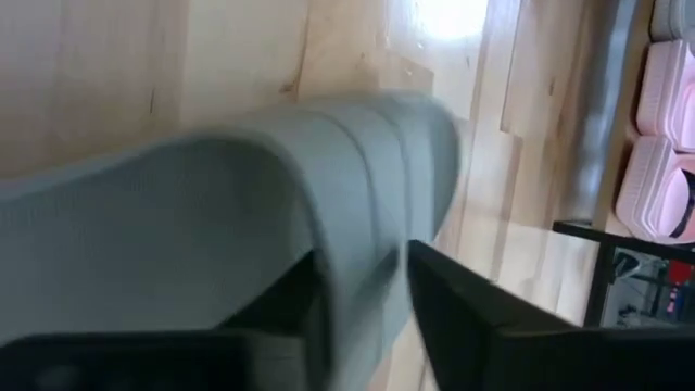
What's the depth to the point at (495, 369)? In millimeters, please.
61 mm
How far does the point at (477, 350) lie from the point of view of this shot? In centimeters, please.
6.6 cm
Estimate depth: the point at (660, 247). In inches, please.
12.6 in
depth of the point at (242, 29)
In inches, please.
5.0 in
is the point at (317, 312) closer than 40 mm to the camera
nope
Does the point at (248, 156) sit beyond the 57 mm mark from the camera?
yep
